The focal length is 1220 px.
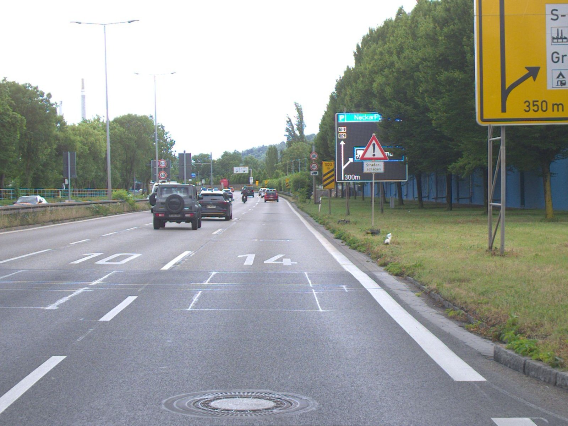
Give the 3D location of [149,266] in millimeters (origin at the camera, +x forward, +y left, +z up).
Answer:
(22964, 2530, -1008)

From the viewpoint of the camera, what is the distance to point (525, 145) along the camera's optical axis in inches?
1702

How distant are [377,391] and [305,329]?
404cm

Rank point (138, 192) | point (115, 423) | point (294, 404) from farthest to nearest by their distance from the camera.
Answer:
1. point (138, 192)
2. point (294, 404)
3. point (115, 423)

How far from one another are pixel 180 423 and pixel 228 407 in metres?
0.56

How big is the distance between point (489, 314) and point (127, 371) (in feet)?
17.8

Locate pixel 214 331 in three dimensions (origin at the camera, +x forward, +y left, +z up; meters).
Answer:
(12.80, 0.73, -1.24)

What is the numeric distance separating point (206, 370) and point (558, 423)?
3286 mm

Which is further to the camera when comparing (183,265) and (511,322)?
(183,265)

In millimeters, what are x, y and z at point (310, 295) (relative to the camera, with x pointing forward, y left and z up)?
(17271, -371, -1159)

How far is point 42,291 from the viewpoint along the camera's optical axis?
56.9 ft

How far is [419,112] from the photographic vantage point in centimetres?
5479

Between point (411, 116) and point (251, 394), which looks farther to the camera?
point (411, 116)

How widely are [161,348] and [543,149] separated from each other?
34.2 meters

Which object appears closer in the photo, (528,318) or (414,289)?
(528,318)

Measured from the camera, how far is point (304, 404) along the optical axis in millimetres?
8587

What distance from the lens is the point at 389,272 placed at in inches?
868

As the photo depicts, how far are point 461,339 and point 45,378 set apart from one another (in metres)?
4.54

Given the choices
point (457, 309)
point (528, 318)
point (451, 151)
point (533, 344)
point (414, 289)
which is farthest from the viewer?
point (451, 151)

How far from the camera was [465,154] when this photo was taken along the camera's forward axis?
180 ft

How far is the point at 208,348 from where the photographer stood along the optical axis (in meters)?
11.5

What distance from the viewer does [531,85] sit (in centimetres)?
2230

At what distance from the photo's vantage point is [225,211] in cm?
5766
